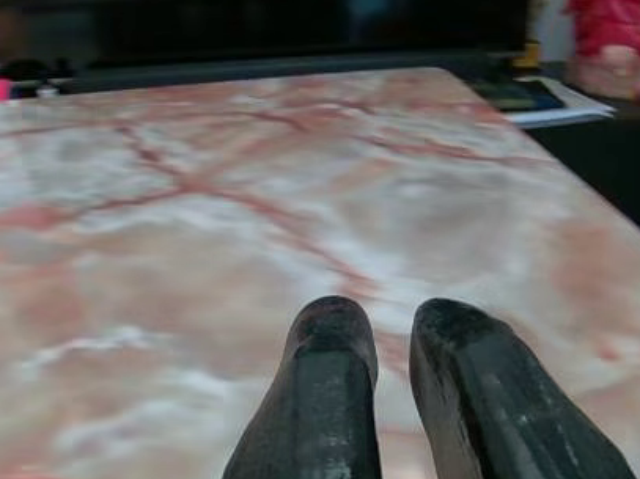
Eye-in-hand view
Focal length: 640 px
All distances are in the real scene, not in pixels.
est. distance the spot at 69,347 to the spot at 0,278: 10 centimeters
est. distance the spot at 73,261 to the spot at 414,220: 23 centimeters
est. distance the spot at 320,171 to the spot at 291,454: 46 centimeters
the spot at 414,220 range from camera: 43 centimeters
